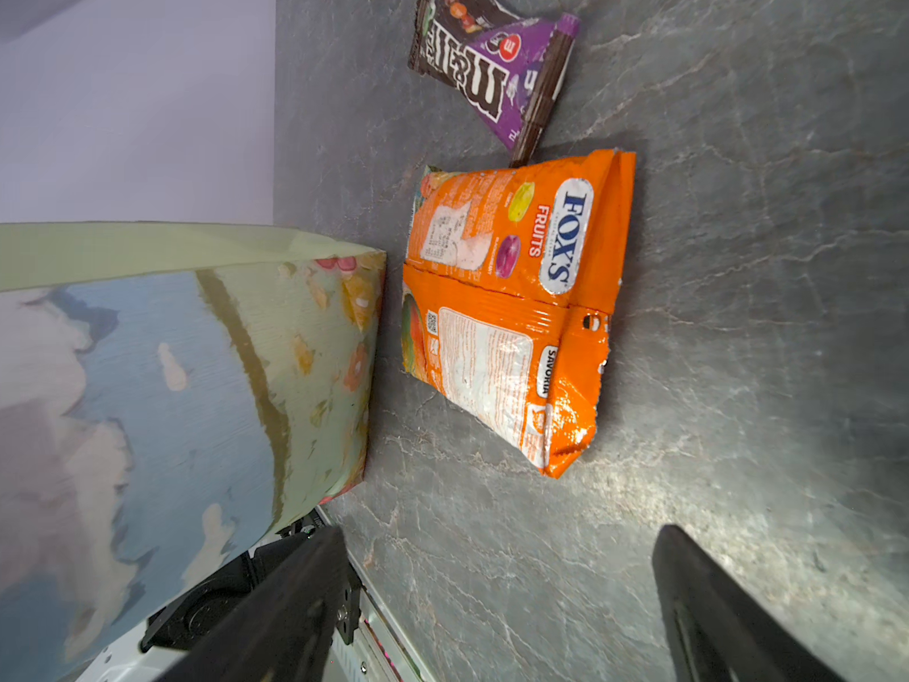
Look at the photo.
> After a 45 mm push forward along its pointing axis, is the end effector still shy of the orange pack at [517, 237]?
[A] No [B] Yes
B
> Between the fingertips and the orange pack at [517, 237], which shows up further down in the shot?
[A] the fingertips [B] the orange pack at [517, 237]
A
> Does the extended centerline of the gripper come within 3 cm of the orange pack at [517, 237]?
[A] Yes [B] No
B
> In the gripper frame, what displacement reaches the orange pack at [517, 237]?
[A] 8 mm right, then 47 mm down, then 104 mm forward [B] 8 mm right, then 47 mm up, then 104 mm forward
B
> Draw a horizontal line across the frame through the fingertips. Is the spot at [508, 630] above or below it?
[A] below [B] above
A
